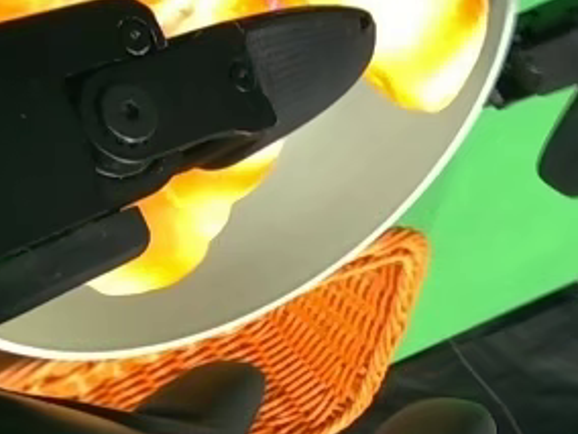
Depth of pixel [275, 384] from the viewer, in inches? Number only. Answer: 18.6
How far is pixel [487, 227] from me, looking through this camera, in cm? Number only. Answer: 58.1
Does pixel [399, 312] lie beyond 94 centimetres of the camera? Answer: No.
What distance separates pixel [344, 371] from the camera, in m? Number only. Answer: 0.466
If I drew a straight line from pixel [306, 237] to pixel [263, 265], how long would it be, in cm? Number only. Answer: 2.1
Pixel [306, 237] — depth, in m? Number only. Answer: 0.318
